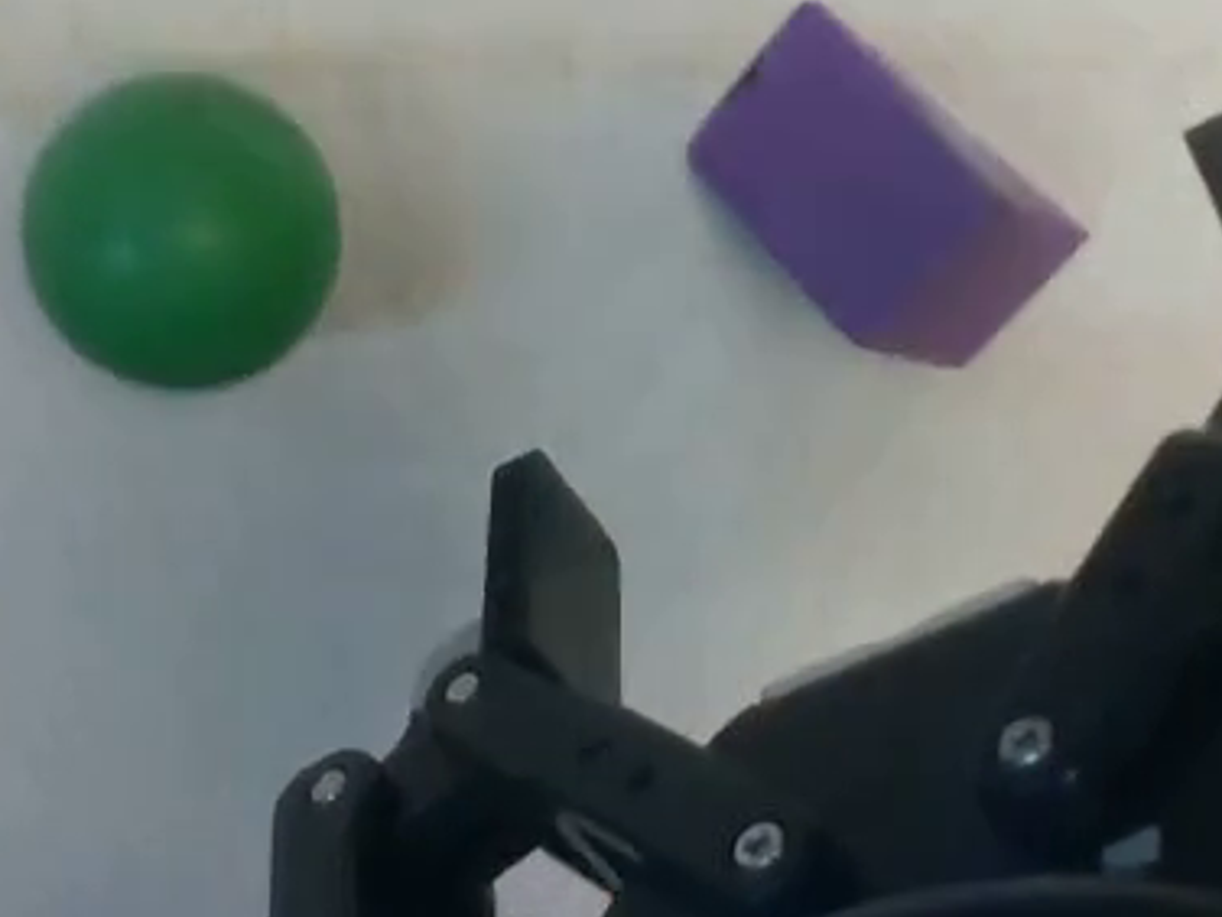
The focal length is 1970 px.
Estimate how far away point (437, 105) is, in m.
0.292
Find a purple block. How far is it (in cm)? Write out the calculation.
Location: (875, 199)
Edges: (735, 86), (1010, 319)
Apparent size = sqrt((1010 - 735)^2 + (319 - 86)^2) = 360 px
Real size: about 5.5 cm
Distance from the camera = focal length * real size / apparent size = 1970 * 5.5 / 360 = 30.1 cm
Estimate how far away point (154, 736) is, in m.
0.351
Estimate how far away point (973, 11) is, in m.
0.287
